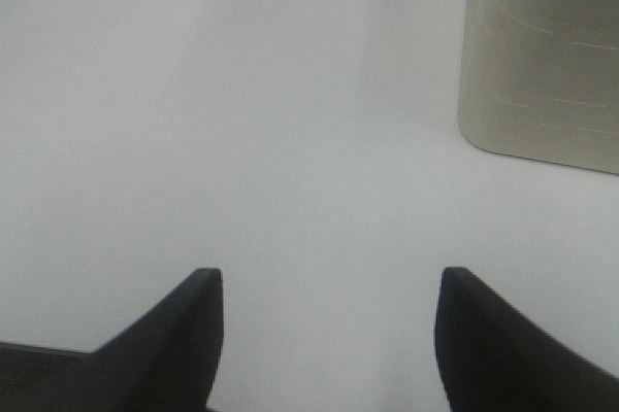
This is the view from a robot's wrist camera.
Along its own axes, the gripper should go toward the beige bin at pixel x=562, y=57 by 143 mm to the right and 25 mm up.
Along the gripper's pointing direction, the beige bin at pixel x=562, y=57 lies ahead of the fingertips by 211 mm.
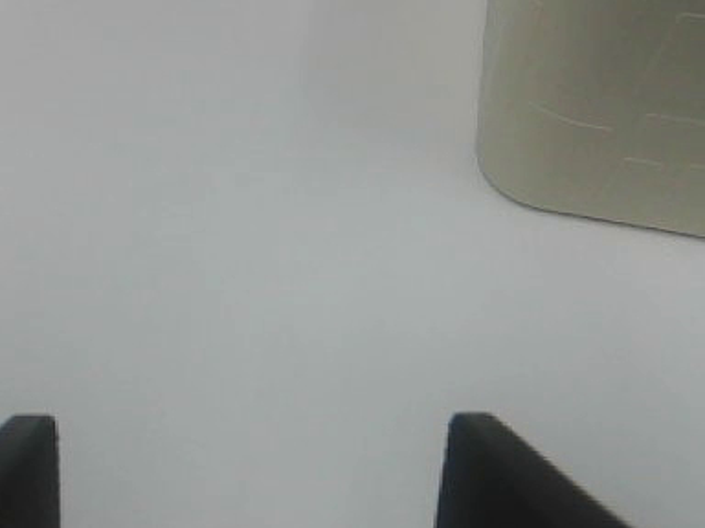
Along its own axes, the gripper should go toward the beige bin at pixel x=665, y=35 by 143 mm to the right and 27 mm up.
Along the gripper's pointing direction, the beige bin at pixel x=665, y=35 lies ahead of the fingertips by 209 mm.
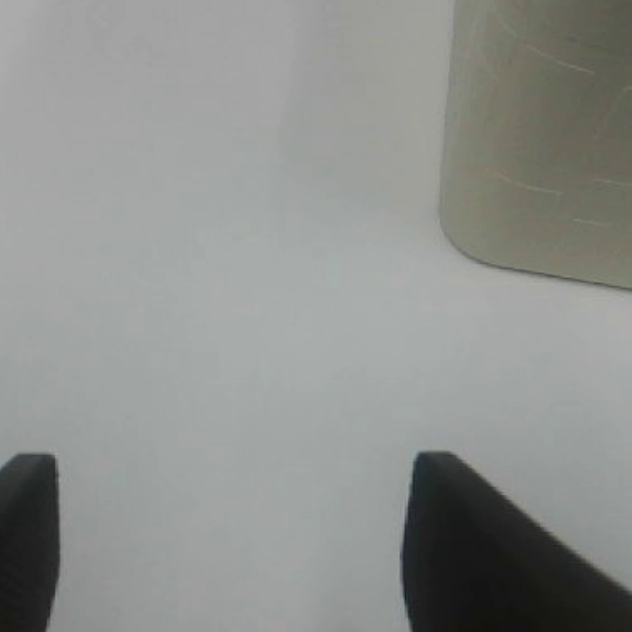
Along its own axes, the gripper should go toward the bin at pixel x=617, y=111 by 146 mm to the right and 26 mm up.
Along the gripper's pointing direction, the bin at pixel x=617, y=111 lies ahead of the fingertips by 210 mm.
